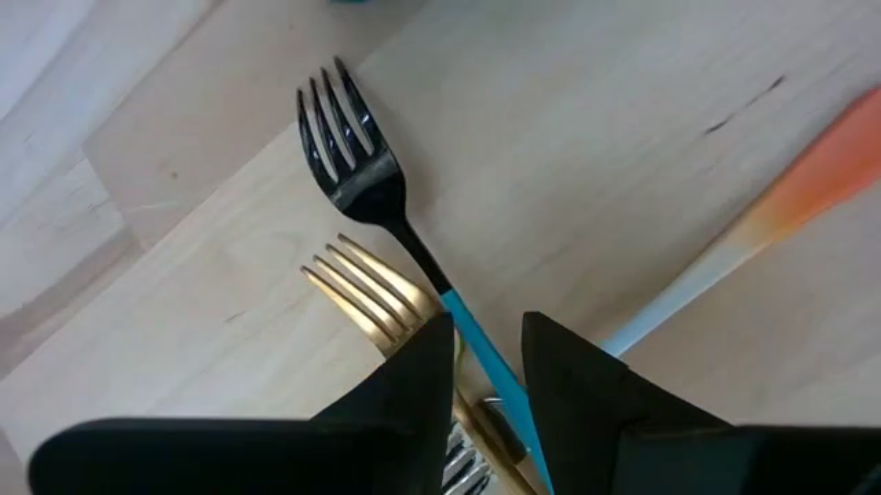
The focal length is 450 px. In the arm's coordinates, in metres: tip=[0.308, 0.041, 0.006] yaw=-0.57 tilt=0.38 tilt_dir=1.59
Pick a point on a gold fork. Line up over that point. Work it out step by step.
Gold fork: at (390, 314)
Where the gripper would land: (494, 316)
Offset right in the image ≈ -0.031 m
Offset up in the image ≈ 0.000 m
Image right, in the arm's axes = (cos(yaw), sin(yaw)) = (cos(-0.57), sin(-0.57)) = (0.842, -0.540)
Image up, in the arm's axes = (-sin(yaw), cos(yaw)) = (0.540, 0.842)
Move = offset right * image right + offset up * image up = -0.031 * (0.842, -0.540) + 0.000 * (0.540, 0.842) = (-0.026, 0.017) m
New position = tip + move = (0.308, 0.041) + (-0.026, 0.017) = (0.282, 0.058) m
Length of the move = sqrt((-0.026)^2 + 0.017^2) = 0.031 m
Already lined up (within 0.02 m)? 0.031 >= 0.02, so no
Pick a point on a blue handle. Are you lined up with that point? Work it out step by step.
Blue handle: at (500, 373)
Where the gripper would land: (494, 316)
Offset right in the image ≈ 0.001 m
Offset up in the image ≈ -0.015 m
Image right, in the arm's axes = (cos(yaw), sin(yaw)) = (cos(-0.57), sin(-0.57)) = (0.842, -0.540)
Image up, in the arm's axes = (-sin(yaw), cos(yaw)) = (0.540, 0.842)
Move = offset right * image right + offset up * image up = 0.001 * (0.842, -0.540) + (-0.015) * (0.540, 0.842) = (-0.007, -0.013) m
New position = tip + move = (0.308, 0.041) + (-0.007, -0.013) = (0.301, 0.028) m
Length of the move = sqrt((-0.007)^2 + (-0.013)^2) = 0.015 m
Lined up (within 0.02 m)? 0.015 < 0.02, so yes
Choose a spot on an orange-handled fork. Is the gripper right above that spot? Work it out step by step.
Orange-handled fork: at (833, 171)
Where the gripper would land: (494, 316)
Offset right in the image ≈ 0.080 m
Offset up in the image ≈ 0.038 m
Image right, in the arm's axes = (cos(yaw), sin(yaw)) = (cos(-0.57), sin(-0.57)) = (0.842, -0.540)
Image up, in the arm's axes = (-sin(yaw), cos(yaw)) = (0.540, 0.842)
Move = offset right * image right + offset up * image up = 0.080 * (0.842, -0.540) + 0.038 * (0.540, 0.842) = (0.088, -0.011) m
New position = tip + move = (0.308, 0.041) + (0.088, -0.011) = (0.396, 0.030) m
Length of the move = sqrt(0.088^2 + (-0.011)^2) = 0.089 m
Lined up (within 0.02 m)? 0.089 >= 0.02, so no
